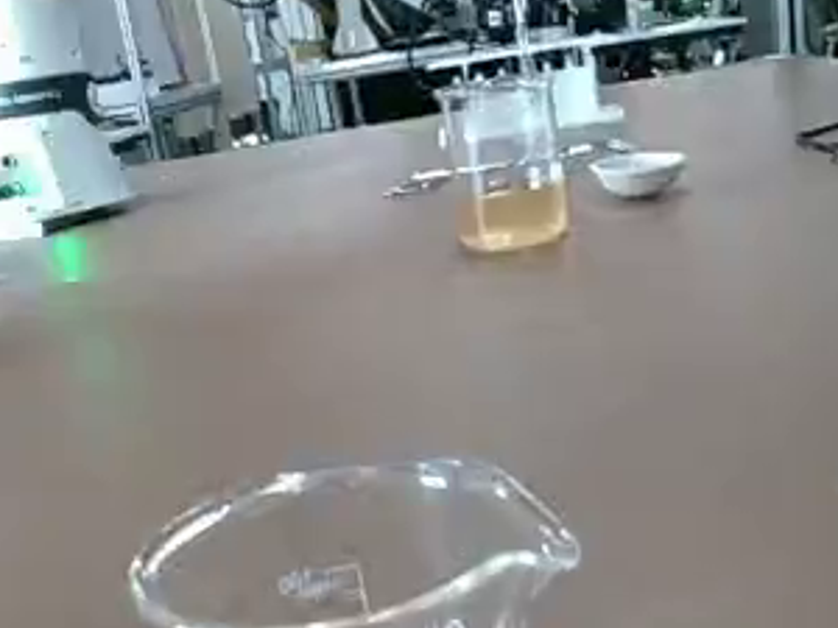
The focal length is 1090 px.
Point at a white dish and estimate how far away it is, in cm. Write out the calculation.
Pixel: (649, 171)
Opposite edges: (600, 180), (683, 169)
Size in the image = √((683 - 600)² + (180 - 169)²) = 84 px
Actual size ≈ 5.7 cm
Depth = focal length × actual size / size in the image = 1090 × 5.7 / 84 = 74.0 cm
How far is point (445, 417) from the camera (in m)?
0.41
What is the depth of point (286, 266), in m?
0.74
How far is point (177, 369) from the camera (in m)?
0.53
